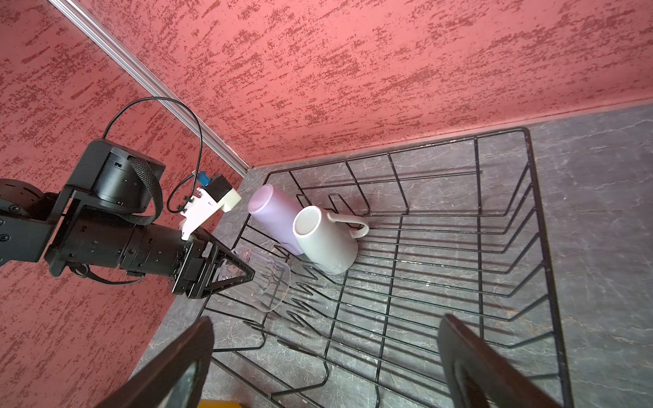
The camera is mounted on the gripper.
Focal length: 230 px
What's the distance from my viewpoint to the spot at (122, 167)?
~23.7 centimetres
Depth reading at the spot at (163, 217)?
~68.9 centimetres
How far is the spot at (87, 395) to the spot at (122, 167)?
~68.4 centimetres
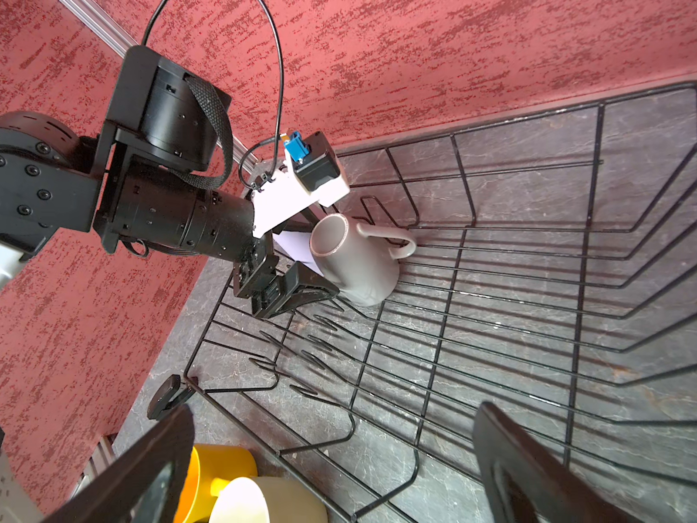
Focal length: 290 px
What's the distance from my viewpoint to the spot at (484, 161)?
~41.3 centimetres
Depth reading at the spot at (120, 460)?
~6.8 centimetres
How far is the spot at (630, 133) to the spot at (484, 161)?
~14.2 centimetres
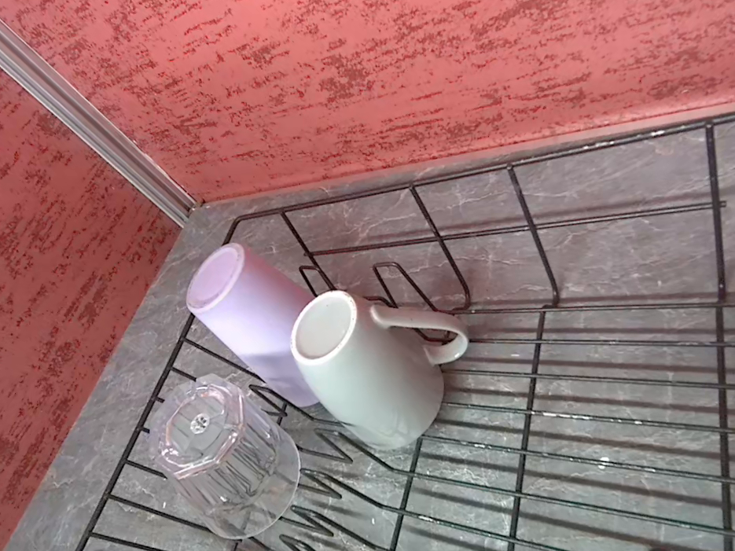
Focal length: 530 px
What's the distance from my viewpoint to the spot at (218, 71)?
~62.5 centimetres
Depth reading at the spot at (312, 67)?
~57.3 centimetres
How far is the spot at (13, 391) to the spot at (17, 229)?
~20.3 centimetres
